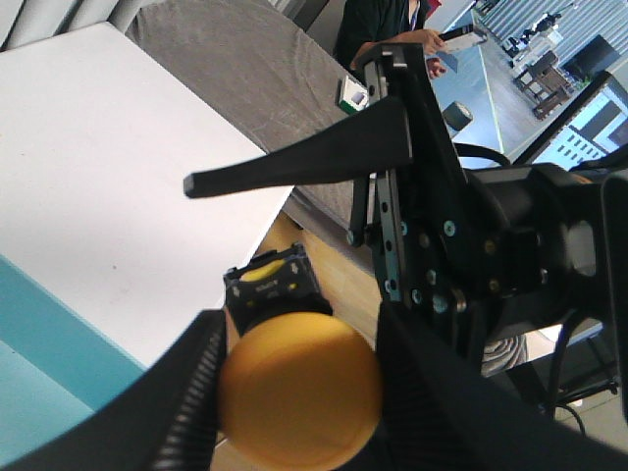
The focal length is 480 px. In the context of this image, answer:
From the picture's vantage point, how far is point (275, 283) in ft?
0.428

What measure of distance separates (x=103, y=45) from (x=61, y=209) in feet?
1.291

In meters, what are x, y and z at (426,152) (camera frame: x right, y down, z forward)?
(0.040, -0.022, 0.172)

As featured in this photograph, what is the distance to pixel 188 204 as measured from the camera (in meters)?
0.777

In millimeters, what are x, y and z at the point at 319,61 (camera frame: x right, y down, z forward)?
(15, -492, 1556)

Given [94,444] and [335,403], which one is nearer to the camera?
[94,444]

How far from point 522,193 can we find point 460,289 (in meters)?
0.043

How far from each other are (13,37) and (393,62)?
0.746 metres

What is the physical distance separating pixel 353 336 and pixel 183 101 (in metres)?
0.905

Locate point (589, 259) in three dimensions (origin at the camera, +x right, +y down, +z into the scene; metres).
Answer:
(0.096, 0.016, 0.170)

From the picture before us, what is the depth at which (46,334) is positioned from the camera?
458 millimetres

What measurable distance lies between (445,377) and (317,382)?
3.0 cm

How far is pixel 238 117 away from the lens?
1043mm

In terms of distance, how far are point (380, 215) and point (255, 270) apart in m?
0.081

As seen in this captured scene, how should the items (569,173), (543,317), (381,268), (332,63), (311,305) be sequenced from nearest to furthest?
(311,305) < (543,317) < (569,173) < (381,268) < (332,63)

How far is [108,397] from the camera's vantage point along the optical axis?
0.478 metres

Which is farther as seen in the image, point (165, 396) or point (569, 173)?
point (569, 173)

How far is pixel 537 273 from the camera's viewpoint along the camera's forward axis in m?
0.157

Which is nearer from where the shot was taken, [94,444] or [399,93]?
[94,444]

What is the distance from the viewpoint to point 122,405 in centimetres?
7.6

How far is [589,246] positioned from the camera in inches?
6.72

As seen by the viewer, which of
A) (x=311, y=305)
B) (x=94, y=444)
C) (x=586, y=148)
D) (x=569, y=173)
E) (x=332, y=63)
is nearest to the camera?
(x=94, y=444)

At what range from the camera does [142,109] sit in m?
0.840
